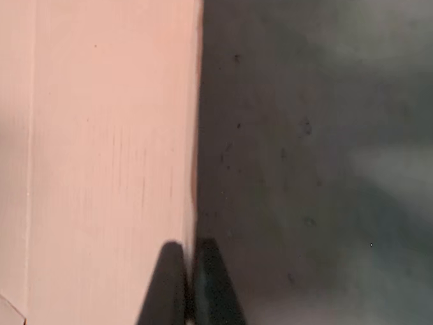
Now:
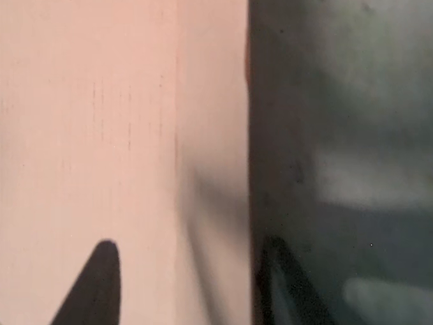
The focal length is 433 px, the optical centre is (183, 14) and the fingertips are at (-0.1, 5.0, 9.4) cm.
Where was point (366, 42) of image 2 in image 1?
[350, 20]
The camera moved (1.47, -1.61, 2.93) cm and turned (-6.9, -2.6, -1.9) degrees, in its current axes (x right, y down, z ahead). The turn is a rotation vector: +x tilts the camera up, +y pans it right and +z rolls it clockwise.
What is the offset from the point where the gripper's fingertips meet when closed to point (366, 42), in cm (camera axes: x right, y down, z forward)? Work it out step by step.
Match in image 1: (350, 20)
Lens distortion: small
With the camera's turn undone = (350, 20) rotated by (6.9, 2.6, 1.9) degrees = (374, -27)
Parallax in y = -27 - 42 = -69 px
Pixels from centre = -27 - 14 = -41 px
Depth = (focal length * move down - pixels from centre * move ahead) / parallax = (433 * (-1.61) - (-41) * 2.93) / (-69) = (-697.13 - (-120.13)) / (-69) = -577 / (-69) = 8.4 cm
Right of the camera = (x - centre x) * depth / focal length = (366 - 183) * 8.4 / 433 = 3.6 cm
Down from the camera = (y - centre y) * depth / focal length = (42 - 14) * 8.4 / 433 = 0.5 cm
Offset = (right, down, depth) - fingertips = (3.6, 0.5, 8.4) - (-0.1, 5.0, 9.4) = (3.7, -4.5, -1.0) cm
Between the fingers? no
